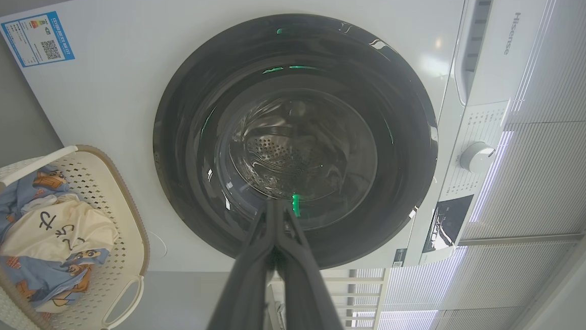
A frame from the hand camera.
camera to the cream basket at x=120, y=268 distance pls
roughly 19.0 inches
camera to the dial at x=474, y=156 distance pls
roughly 17.3 inches
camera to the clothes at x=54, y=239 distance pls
roughly 14.6 inches
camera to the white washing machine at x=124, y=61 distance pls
roughly 14.8 inches
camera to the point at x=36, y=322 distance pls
roughly 10.8 inches
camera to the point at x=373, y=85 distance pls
roughly 14.8 inches
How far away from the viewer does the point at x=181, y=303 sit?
roughly 34.5 inches
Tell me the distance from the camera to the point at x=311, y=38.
roughly 13.4 inches
